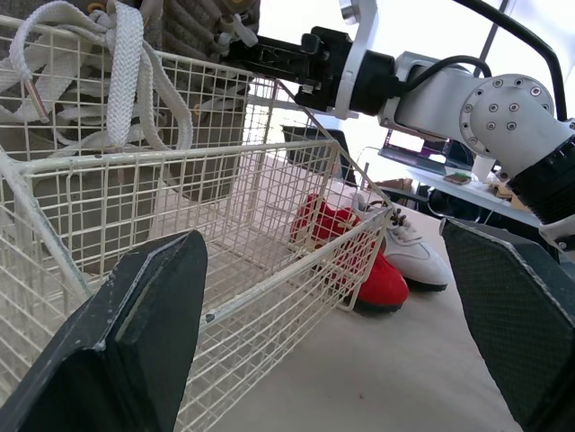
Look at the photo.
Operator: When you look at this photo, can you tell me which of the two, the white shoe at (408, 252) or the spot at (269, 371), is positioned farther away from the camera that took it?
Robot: The white shoe at (408, 252).
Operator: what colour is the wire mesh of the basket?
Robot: The wire mesh is off-white or cream.
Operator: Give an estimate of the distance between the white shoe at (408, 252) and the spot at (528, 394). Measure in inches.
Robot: About 14.3 inches.
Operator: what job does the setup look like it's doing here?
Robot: It looks like robot arms are handling shoes around a wire basket, maybe loading or unloading it.
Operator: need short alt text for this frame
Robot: Wrist view past two dark gripper fingers of a wire basket, shoes on a table and another robot arm.
